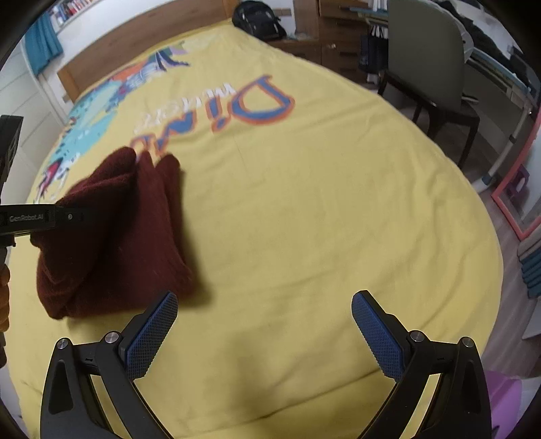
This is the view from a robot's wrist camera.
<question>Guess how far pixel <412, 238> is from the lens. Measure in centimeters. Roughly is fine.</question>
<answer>I'd estimate 19 centimeters.</answer>
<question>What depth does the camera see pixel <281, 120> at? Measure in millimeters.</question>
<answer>Depth: 314 millimeters.</answer>
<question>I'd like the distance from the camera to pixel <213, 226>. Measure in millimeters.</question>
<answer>I'd say 234 millimeters.</answer>
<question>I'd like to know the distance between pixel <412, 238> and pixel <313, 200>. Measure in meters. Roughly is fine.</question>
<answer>Looks like 0.12 meters.</answer>
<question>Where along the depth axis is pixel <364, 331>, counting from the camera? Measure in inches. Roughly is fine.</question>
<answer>Roughly 4 inches.</answer>
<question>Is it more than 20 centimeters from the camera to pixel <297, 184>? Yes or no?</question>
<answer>yes</answer>
